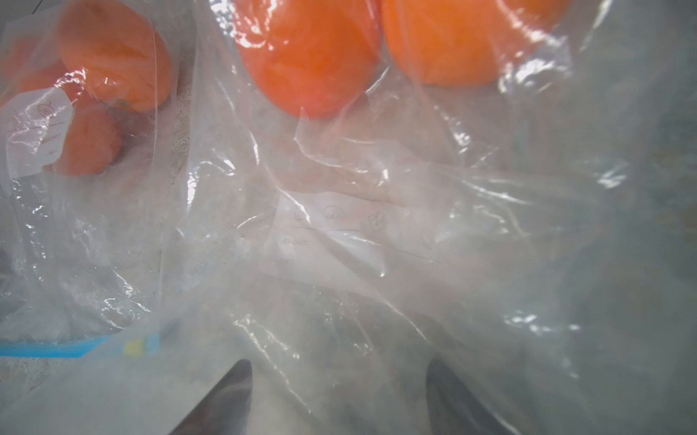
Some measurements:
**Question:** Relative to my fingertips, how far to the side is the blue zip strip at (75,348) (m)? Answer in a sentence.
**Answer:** To be in line with the blue zip strip at (75,348), the fingertips should slide 0.212 m to the left.

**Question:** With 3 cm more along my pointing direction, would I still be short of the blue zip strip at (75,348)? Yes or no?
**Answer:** yes

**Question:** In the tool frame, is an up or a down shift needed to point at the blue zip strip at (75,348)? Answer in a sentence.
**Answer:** For pointing at the blue zip strip at (75,348), the required vertical shift in gripper coordinates is down.

